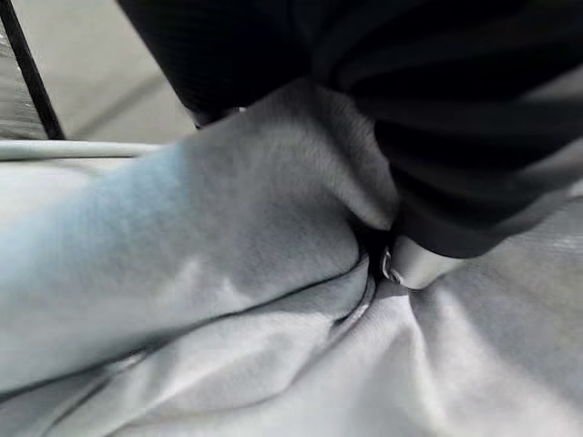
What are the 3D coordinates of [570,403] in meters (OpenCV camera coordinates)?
(0.085, 0.053, 0.088)

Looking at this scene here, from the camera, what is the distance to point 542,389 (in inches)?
3.53

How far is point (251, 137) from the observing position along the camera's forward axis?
71 millimetres

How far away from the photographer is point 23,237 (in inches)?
3.07

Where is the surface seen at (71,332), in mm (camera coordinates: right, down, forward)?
(-66, 28, 83)

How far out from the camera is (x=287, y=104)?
0.227 ft

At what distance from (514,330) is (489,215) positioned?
5.3 cm

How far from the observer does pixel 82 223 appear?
7.5cm

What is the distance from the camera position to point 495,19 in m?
0.040

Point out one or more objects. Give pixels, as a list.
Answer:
- cloth [228, 300]

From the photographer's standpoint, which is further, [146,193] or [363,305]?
[363,305]

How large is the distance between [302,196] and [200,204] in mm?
27

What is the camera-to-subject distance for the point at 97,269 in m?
0.076

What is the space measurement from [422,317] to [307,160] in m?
0.065

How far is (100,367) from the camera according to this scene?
90 mm

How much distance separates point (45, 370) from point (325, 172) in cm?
10.5
